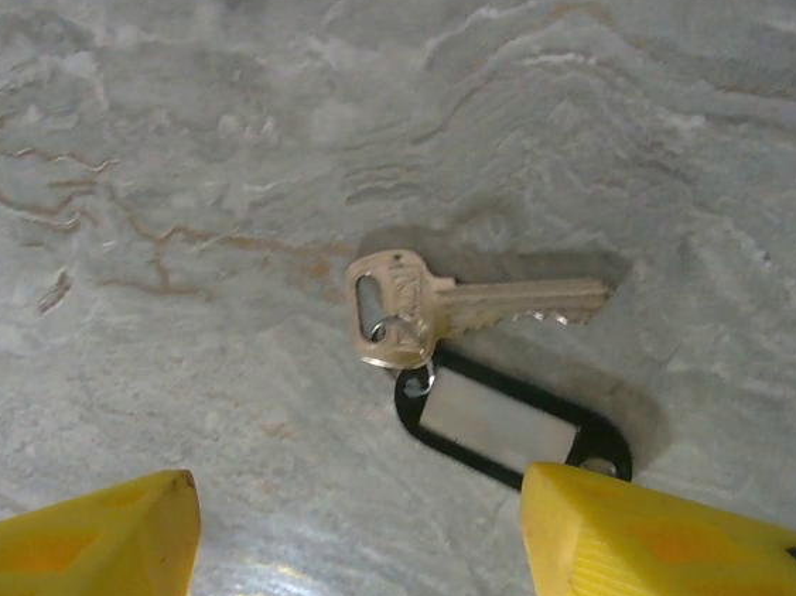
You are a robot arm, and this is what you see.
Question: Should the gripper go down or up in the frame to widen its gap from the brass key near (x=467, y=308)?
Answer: Down

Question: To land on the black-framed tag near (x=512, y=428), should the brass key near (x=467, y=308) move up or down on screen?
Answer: Down

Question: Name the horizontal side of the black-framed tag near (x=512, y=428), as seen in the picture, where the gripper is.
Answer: Left

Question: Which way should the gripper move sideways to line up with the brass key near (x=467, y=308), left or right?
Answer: Right

